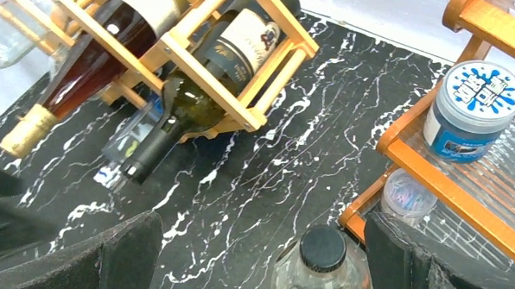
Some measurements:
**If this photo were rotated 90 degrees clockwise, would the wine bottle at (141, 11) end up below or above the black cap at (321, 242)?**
above

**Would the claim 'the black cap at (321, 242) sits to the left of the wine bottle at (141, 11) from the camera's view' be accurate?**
no

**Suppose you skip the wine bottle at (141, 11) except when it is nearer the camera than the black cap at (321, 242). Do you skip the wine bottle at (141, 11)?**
yes

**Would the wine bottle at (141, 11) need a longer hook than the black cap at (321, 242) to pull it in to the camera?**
yes

